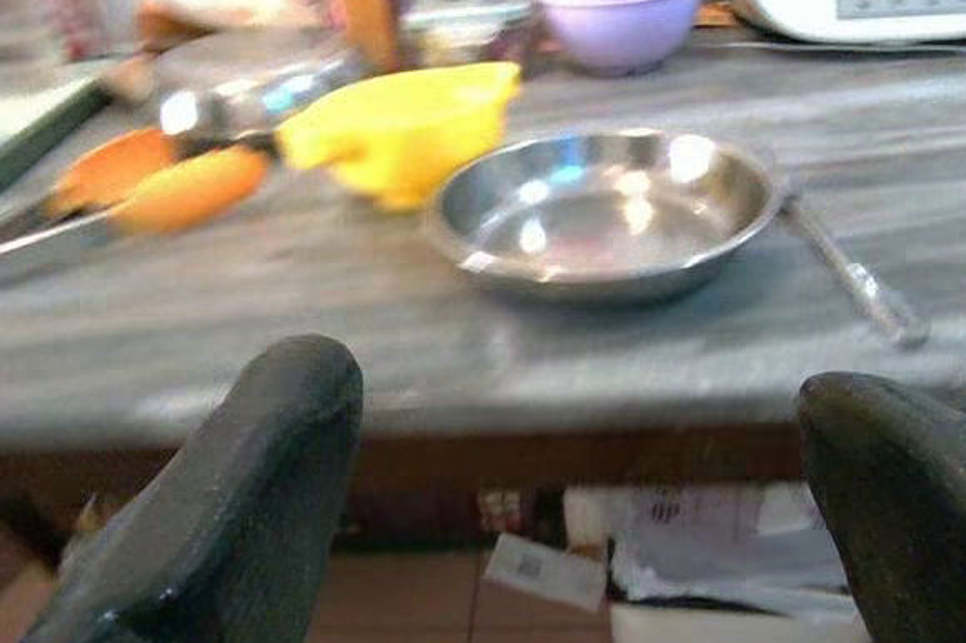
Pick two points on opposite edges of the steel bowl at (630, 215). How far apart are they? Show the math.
Actual span ≈ 15.5 cm
Edges: (428, 230), (779, 205)
Span in pixels = √((779 - 428)² + (230 - 205)²) = 352 px
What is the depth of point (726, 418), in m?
0.25
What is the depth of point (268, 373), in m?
0.08
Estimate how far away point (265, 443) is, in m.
0.07
